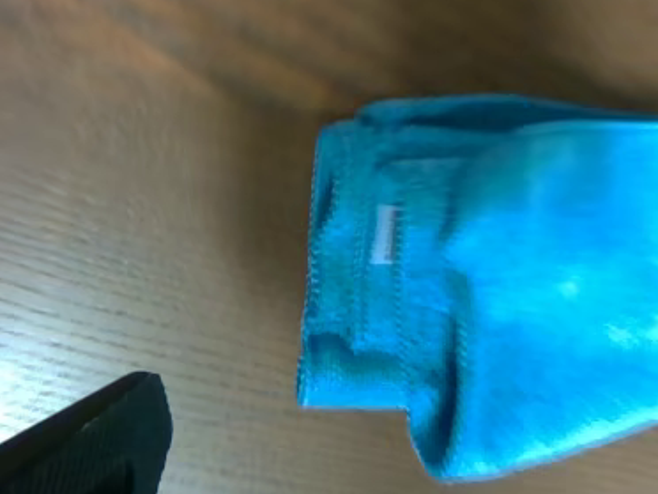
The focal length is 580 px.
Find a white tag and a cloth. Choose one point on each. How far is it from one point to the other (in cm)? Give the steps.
White tag: at (384, 211), depth ≈ 17.9 cm
Cloth: at (522, 216), depth ≈ 18.5 cm
Gap across the image ≈ 4.4 cm
Depth gap = 18.5 - 17.9 = 0.6 cm
Total distance = √(gap across the image² + depth gap²) = √(4.4² + 0.6²) = 4.4 cm
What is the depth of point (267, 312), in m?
0.199
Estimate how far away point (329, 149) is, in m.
0.186
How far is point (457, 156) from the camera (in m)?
0.184
